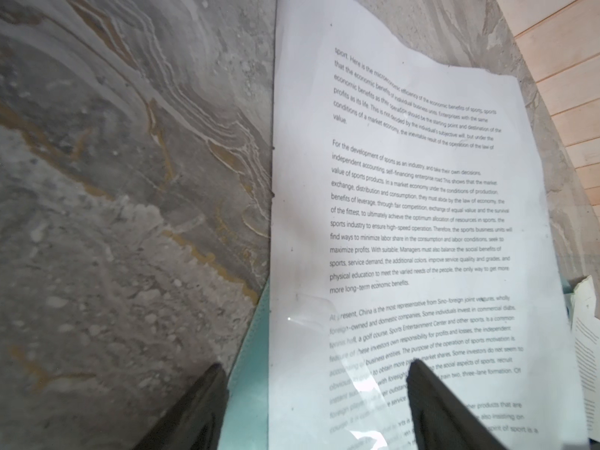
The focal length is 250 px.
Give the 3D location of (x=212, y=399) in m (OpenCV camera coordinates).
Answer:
(-0.028, 0.052, 0.081)

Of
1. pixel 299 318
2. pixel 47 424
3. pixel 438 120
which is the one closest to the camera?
pixel 47 424

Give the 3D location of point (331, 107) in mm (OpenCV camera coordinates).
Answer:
(17, -57, 133)

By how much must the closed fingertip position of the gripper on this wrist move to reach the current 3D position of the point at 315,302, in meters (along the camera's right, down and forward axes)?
(0.002, -0.018, 0.028)

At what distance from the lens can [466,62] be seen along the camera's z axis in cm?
21.0

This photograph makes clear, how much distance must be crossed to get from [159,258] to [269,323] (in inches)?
1.94

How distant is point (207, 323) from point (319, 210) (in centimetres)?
6.7

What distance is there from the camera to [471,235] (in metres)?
0.183

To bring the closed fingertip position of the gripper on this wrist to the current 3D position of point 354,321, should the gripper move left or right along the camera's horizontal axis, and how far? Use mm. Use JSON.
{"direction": "right", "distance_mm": 24}

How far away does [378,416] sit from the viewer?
0.137m

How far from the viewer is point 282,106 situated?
0.120 metres

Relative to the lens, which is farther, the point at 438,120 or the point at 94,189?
the point at 438,120

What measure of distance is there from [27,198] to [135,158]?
0.029m

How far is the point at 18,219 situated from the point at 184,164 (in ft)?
0.152

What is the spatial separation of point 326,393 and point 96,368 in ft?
0.305

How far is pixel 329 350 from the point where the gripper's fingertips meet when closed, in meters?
0.033

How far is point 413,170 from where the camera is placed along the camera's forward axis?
0.161 metres

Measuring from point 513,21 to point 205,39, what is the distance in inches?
15.09

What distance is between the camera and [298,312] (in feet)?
0.382

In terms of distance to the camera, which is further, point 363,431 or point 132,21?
point 363,431

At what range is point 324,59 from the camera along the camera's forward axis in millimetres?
133

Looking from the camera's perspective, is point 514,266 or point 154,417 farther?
point 514,266

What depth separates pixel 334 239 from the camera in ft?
0.421

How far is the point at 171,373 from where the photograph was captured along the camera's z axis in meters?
0.092

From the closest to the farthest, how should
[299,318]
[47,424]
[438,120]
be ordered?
[47,424] → [299,318] → [438,120]

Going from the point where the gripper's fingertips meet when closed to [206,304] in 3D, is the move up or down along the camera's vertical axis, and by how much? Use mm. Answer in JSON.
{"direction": "up", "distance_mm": 25}

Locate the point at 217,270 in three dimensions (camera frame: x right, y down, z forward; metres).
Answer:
(-0.032, 0.017, 0.101)
